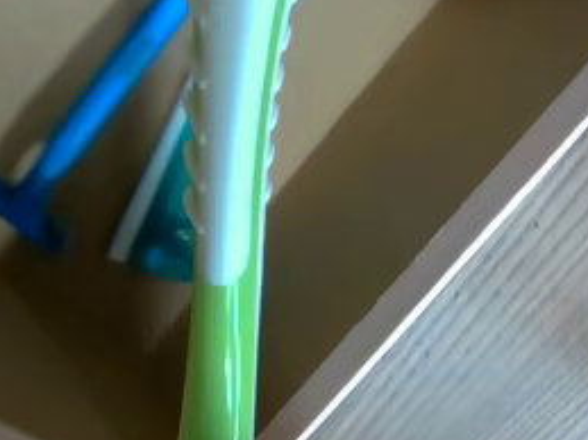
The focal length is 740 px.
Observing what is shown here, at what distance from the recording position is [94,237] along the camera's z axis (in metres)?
0.25

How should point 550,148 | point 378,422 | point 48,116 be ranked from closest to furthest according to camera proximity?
point 550,148
point 48,116
point 378,422

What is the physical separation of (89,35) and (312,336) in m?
0.12

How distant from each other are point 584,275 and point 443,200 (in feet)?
0.53

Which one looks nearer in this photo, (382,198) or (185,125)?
(382,198)

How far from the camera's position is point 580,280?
325 millimetres

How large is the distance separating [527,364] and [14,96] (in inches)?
9.49

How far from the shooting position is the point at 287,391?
19.0cm

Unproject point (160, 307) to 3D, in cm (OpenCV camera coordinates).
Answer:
(-5.0, 3.3, 27.0)

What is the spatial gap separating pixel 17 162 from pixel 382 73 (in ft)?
0.42

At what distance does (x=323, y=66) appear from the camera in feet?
0.84

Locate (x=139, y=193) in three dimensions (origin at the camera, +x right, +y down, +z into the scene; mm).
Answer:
(-53, -9, 247)

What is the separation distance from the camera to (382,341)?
7.16 inches

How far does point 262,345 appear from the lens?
8.43 inches

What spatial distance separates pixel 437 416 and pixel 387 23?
0.564 ft

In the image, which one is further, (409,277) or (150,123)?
(150,123)

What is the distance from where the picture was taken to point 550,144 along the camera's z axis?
0.18 meters

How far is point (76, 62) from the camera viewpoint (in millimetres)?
232

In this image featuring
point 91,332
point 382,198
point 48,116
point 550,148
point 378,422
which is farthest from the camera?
point 378,422

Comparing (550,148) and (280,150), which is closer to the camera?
(550,148)

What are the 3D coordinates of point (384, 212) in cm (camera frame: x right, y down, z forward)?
(2.5, -0.2, 20.9)

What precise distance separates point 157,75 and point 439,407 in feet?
0.62

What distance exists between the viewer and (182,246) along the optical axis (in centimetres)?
25.3
